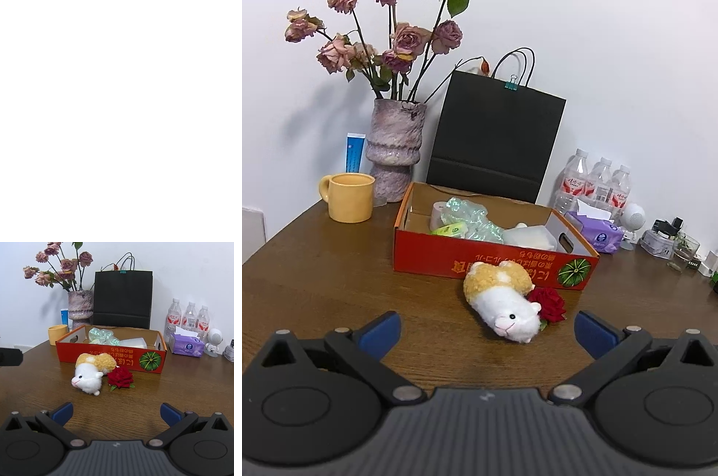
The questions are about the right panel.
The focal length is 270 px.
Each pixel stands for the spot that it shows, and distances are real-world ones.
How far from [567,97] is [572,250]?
1.375ft

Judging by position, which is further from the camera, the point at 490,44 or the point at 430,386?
the point at 490,44

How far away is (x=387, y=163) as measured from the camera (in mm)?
571

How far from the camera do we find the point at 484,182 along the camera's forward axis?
60.5cm

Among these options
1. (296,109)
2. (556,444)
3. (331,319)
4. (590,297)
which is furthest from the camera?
(296,109)

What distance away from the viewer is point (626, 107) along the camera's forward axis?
0.637m

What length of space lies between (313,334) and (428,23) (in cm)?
71.6

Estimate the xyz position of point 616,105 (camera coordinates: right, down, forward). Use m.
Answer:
(0.378, -0.376, 0.637)

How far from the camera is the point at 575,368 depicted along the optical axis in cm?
29.3

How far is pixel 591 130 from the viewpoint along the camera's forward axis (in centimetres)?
67.2

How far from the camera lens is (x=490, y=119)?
54.9 cm

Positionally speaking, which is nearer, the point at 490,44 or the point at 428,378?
the point at 428,378

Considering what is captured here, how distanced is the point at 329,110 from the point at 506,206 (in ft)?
1.845

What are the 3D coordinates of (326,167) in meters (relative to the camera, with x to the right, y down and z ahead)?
(-0.449, -0.208, 0.691)

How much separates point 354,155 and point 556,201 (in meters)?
0.534

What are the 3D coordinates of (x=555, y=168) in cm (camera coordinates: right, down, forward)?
(20.7, -19.3, 72.0)

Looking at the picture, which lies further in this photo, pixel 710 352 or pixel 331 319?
pixel 331 319

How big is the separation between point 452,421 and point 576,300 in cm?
42.6

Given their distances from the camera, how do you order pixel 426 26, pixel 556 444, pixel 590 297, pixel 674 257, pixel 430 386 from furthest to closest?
1. pixel 674 257
2. pixel 426 26
3. pixel 590 297
4. pixel 430 386
5. pixel 556 444

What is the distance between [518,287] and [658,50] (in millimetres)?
821

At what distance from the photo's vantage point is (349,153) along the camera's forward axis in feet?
1.923

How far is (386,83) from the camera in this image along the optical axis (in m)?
0.504

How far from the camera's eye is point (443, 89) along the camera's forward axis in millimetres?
616
